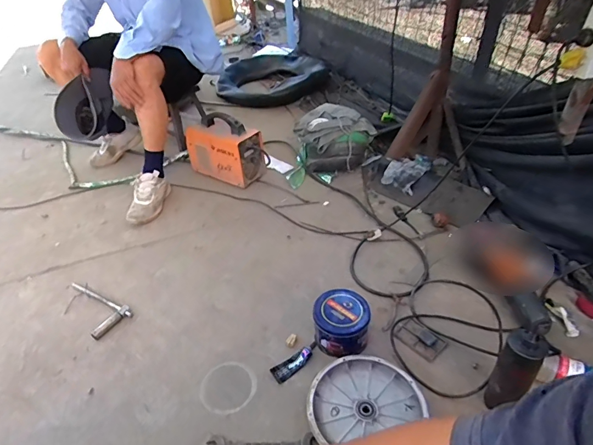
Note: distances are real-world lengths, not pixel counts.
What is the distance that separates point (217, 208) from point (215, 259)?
23.7 centimetres

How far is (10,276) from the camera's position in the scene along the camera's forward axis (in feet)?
3.69

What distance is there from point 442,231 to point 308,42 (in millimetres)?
1322

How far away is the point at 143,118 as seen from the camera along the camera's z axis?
119.9 cm

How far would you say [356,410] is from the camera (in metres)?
0.75

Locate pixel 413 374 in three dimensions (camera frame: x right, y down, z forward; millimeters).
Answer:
(241, 315, 837)

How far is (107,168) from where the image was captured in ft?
5.18

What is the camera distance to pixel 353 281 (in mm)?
1068

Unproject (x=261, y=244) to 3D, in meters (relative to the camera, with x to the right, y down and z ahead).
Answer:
(-0.107, 0.065, 1.185)

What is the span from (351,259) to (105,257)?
0.72 m

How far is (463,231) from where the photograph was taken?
3.771ft

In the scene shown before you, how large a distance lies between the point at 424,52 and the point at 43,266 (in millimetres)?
1474

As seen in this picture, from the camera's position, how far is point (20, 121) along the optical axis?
87.84 inches

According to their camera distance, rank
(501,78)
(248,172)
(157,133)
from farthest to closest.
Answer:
(248,172)
(157,133)
(501,78)

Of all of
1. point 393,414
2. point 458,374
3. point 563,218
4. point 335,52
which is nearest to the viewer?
point 393,414

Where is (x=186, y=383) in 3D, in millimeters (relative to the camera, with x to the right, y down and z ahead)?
(-237, 347, 846)

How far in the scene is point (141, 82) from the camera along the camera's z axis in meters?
1.16

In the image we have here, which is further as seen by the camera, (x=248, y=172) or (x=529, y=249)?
(x=248, y=172)

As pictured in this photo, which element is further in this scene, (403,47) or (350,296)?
(403,47)

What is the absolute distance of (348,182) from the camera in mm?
1374

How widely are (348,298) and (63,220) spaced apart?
1.03 metres

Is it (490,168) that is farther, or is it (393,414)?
(490,168)

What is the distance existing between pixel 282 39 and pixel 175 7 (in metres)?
1.28
